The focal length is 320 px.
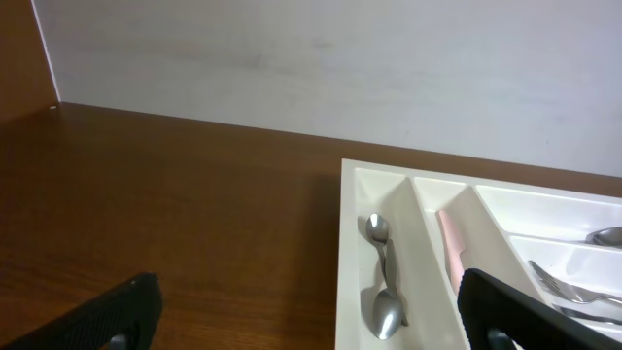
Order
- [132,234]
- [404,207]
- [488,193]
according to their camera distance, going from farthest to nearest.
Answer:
[488,193] > [404,207] > [132,234]

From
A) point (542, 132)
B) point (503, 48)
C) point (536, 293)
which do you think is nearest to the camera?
point (536, 293)

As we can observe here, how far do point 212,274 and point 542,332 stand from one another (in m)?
0.29

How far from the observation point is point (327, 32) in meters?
0.53

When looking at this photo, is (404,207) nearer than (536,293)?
No

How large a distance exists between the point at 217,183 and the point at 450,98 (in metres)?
0.42

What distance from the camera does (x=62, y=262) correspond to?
0.30 metres

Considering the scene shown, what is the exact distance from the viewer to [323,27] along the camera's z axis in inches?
20.78

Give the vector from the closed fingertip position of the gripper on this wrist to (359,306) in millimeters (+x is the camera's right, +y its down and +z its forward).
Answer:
(35, 61, 132)

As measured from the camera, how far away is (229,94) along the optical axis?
0.60 meters

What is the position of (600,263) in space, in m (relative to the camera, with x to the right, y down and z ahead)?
(0.311, 0.095, 0.338)

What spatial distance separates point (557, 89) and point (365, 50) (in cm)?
33.5

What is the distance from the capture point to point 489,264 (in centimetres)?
32.6

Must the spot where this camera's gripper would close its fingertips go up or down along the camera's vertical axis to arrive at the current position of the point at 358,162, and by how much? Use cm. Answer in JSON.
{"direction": "up", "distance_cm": 5.1}

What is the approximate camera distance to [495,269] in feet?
1.04

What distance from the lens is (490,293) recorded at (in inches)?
3.13

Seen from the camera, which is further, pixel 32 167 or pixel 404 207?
pixel 32 167

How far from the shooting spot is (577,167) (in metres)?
0.60

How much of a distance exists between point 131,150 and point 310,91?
1.038 feet

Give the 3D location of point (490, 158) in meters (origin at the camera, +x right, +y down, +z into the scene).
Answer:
(0.344, -0.033, 0.608)

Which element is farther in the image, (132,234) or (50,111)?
(50,111)

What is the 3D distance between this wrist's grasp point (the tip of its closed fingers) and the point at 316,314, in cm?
20.4

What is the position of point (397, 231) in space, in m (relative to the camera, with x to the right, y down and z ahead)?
(0.102, 0.068, 0.381)

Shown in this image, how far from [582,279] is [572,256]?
3.3 centimetres

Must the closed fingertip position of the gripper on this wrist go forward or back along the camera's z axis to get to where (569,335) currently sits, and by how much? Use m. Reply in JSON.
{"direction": "back", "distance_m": 0.038}

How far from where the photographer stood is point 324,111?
0.60 metres

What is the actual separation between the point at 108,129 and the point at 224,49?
25.0 cm
